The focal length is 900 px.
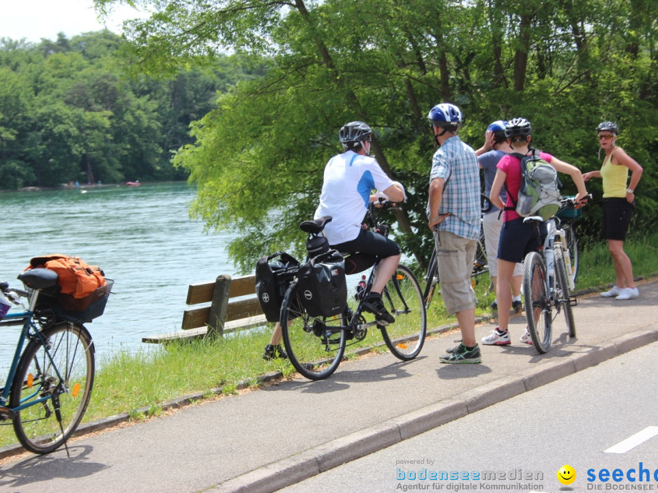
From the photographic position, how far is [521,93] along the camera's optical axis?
46.3 feet

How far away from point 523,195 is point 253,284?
13.7ft

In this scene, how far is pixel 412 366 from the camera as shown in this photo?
716 cm

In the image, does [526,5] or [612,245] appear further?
[526,5]

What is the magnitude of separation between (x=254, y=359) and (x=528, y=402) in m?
2.26

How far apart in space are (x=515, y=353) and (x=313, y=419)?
2.46 meters

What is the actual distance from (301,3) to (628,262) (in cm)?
739

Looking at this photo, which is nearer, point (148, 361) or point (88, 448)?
point (88, 448)

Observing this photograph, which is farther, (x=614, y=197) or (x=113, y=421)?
(x=614, y=197)

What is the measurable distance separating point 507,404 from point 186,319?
187 inches

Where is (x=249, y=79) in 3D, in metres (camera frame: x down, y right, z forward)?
(-3.07, -1.45, 16.48)

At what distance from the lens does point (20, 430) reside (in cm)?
502

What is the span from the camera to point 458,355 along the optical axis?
7077 millimetres

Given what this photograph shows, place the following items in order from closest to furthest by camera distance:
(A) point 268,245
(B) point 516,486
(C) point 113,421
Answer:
(B) point 516,486
(C) point 113,421
(A) point 268,245

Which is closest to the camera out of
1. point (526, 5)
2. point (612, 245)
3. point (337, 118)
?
point (612, 245)

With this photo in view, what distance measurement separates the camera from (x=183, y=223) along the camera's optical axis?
4464 cm

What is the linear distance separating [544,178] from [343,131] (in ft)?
5.72

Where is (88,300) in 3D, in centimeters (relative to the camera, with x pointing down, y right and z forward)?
(32, -142, 534)

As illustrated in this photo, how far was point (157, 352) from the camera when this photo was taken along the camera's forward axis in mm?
8915

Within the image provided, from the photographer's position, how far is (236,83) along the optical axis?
1681 cm

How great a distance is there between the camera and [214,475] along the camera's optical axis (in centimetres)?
464

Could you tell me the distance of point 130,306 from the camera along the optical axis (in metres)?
21.6

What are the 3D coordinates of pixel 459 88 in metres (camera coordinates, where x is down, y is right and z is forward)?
(-2.76, 2.28, 15.59)
